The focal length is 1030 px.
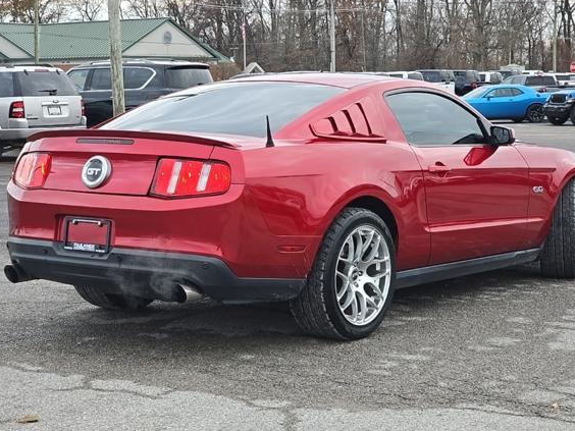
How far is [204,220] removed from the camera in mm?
4936

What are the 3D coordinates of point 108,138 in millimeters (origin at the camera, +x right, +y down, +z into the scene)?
(-914, -396, 5305)

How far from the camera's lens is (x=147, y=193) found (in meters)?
5.08

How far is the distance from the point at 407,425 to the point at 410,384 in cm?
58

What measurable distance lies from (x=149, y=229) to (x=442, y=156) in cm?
206

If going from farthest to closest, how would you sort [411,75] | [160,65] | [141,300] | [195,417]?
[411,75] > [160,65] > [141,300] > [195,417]

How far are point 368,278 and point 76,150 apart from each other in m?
1.69

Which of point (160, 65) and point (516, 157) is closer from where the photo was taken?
point (516, 157)

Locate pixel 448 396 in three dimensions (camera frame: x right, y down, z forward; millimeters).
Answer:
(696, 787, 4476)

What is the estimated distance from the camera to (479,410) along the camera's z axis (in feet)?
14.1

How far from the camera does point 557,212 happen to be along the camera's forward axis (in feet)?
23.5

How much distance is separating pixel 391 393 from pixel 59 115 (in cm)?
1573

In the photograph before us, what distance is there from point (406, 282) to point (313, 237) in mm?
956

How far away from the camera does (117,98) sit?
67.5 ft

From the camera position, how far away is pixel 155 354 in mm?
5270

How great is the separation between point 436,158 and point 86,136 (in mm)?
2085

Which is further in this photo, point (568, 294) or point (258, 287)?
point (568, 294)

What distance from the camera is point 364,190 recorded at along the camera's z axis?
5534 mm

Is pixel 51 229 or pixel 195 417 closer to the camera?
pixel 195 417

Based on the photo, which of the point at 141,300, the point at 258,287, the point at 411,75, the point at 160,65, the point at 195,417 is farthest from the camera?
the point at 411,75

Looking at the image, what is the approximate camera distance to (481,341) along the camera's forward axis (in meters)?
5.47

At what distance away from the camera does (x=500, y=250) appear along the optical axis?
22.0 feet

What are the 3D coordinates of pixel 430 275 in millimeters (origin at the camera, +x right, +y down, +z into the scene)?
(855, 359, 6167)
